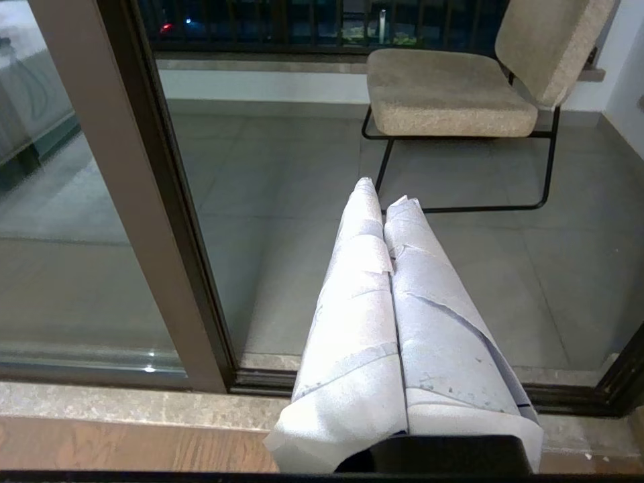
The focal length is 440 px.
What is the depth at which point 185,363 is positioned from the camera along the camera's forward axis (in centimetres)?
99.5

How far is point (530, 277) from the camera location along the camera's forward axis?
1340 mm

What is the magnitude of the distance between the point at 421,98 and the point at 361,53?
81.4cm

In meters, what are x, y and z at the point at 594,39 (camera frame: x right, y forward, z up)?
(0.782, 1.205, 0.579)

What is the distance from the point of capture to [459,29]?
6.689 feet

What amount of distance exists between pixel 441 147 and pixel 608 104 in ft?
2.776

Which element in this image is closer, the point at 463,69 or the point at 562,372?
the point at 562,372

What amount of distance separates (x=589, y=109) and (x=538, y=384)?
5.109ft

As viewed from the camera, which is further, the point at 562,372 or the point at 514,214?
the point at 514,214

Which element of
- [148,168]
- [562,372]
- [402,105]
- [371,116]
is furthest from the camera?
[371,116]

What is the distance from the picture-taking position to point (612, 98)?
1926 millimetres

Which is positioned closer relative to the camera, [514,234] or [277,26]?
[514,234]

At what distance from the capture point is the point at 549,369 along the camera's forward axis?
1.105 metres

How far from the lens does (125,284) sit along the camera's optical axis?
1.353m

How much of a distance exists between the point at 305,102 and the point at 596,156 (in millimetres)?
1360

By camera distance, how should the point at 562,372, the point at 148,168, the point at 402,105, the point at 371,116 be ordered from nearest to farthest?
the point at 148,168 → the point at 562,372 → the point at 402,105 → the point at 371,116

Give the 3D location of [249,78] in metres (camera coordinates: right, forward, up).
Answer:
(-0.347, 2.169, 0.795)

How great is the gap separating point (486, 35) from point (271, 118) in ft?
3.584

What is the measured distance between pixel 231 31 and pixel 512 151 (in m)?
1.448

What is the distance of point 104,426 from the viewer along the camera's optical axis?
39.71 inches

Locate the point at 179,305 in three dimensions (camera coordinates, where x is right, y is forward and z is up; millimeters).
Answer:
(-276, 864, -127)

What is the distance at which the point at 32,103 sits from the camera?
1.696 m

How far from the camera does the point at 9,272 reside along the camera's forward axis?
1.410 m
